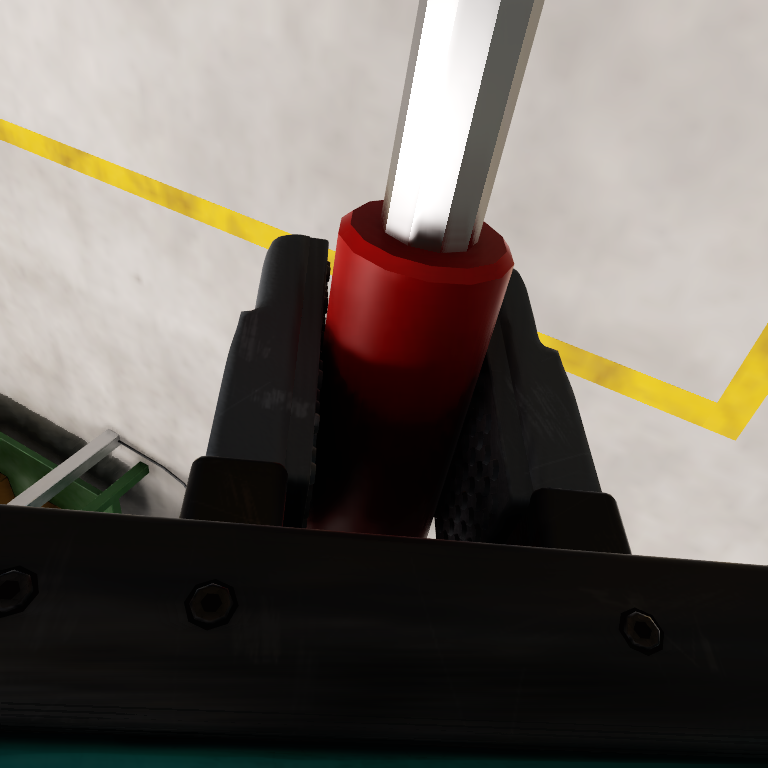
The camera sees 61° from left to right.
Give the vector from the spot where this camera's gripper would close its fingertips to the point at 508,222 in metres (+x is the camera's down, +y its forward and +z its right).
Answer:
(-0.323, 1.211, 0.259)

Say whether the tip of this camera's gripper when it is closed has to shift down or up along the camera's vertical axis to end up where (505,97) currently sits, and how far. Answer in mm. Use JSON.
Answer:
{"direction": "up", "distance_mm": 21}

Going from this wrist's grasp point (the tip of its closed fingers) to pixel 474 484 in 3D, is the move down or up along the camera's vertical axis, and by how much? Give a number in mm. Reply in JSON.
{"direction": "down", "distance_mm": 28}

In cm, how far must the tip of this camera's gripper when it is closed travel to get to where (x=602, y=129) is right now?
119.3

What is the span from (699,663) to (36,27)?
2082 millimetres

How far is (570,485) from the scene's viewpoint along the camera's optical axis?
0.086 metres

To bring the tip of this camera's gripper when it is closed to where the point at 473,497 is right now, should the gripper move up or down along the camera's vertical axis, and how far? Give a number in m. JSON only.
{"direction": "down", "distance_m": 0.029}

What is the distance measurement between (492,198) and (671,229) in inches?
13.78

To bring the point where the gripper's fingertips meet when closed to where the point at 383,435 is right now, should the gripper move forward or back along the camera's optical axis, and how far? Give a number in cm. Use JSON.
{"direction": "back", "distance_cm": 3.4}

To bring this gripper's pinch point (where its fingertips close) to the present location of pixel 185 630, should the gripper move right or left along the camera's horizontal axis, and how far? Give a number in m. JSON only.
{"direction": "left", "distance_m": 0.018}

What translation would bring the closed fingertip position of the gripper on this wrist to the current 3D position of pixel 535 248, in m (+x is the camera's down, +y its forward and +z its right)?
(-0.270, 1.214, 0.315)

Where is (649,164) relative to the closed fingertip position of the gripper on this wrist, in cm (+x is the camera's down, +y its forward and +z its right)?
(-38.1, 102.7, 47.6)

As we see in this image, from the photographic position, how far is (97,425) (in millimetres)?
2646

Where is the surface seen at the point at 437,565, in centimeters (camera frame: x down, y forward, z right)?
(1.9, 6.7, 0.6)

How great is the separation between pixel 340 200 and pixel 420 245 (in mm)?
1486

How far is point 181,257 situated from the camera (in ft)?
6.139

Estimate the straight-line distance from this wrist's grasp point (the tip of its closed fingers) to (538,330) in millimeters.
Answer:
1362

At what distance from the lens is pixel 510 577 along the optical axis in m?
0.068

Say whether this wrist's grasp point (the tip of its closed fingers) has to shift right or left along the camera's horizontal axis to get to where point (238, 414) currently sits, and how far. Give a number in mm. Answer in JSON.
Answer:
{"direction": "left", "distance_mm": 19}

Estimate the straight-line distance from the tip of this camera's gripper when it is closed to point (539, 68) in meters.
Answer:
1.202
